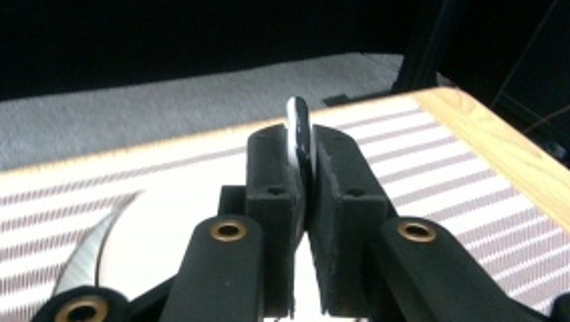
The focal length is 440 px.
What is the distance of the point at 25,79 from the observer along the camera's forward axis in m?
1.137

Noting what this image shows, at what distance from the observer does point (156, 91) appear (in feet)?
4.346

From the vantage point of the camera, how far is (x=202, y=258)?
0.214ft

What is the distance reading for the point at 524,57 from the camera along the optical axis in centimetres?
126.4

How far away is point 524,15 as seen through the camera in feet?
4.037

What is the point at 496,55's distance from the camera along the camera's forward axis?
4.380 feet

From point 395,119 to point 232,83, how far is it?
1053mm

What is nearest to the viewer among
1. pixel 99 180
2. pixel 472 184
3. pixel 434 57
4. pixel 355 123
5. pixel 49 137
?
pixel 99 180

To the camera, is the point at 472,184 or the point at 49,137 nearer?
the point at 472,184

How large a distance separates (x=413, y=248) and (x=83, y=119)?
1279 millimetres

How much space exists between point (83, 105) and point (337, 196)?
132.0 cm

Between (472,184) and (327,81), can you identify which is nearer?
(472,184)

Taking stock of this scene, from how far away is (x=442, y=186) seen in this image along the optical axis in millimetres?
356

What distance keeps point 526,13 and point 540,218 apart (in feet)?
3.594

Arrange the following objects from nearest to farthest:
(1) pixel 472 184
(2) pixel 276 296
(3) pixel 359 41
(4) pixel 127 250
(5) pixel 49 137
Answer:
(2) pixel 276 296 → (4) pixel 127 250 → (1) pixel 472 184 → (5) pixel 49 137 → (3) pixel 359 41

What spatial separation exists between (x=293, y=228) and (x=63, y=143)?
119.4 centimetres

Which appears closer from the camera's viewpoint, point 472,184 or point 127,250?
point 127,250

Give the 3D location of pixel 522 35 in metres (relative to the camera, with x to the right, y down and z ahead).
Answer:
(0.658, -0.352, 1.251)

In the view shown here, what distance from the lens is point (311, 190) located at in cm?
9.7

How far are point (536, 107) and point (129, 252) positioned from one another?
1.350 m

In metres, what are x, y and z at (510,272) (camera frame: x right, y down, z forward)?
(0.147, 0.073, 0.300)

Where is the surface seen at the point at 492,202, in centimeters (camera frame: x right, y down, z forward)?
(15.8, 3.1, 34.9)

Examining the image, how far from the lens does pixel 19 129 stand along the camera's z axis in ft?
3.750
